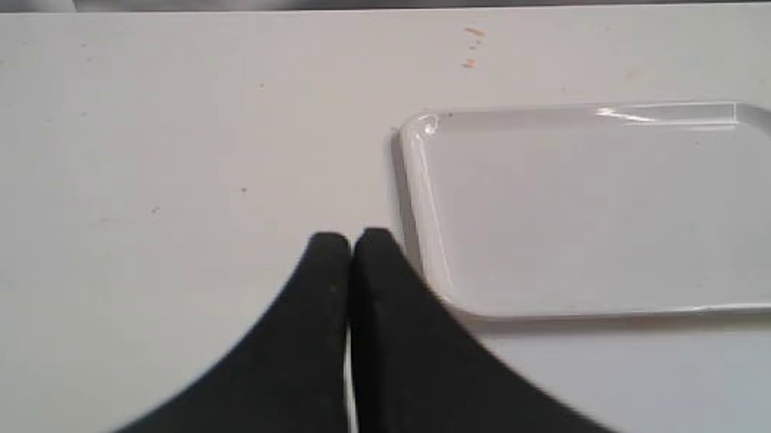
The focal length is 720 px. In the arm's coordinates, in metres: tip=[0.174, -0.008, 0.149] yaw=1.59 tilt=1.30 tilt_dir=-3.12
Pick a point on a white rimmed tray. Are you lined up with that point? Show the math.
White rimmed tray: at (608, 209)
Spot straight below the gripper: below the image
Offset right in the image ≈ 0.151 m
Offset up in the image ≈ 0.238 m
Image right, in the arm's axes = (cos(yaw), sin(yaw)) = (cos(1.59), sin(1.59)) = (-0.019, 1.000)
Image up, in the arm's axes = (-sin(yaw), cos(yaw)) = (-1.000, -0.019)
Move = offset right × image right + offset up × image up = 0.151 × (-0.019, 1.000) + 0.238 × (-1.000, -0.019) = (-0.241, 0.146) m
New position = tip + move = (0.174, -0.008) + (-0.241, 0.146) = (-0.067, 0.138) m
Length of the move = √((-0.241)² + 0.146²) = 0.282 m
Lined up (within 0.02 m)? 0.282 ≥ 0.02, so no
